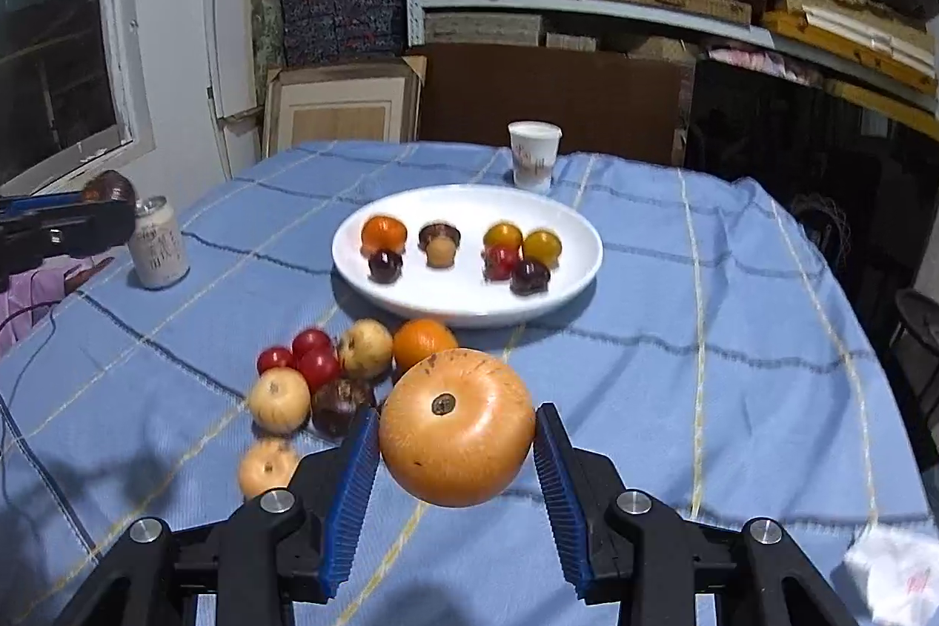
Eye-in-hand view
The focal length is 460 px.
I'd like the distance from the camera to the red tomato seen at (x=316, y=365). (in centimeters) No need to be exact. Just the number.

31

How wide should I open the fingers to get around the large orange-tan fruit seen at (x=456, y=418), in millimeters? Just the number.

39

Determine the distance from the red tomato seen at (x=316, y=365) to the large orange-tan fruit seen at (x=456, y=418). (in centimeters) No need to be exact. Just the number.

22

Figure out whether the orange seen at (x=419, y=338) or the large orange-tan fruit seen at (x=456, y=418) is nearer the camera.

large orange-tan fruit

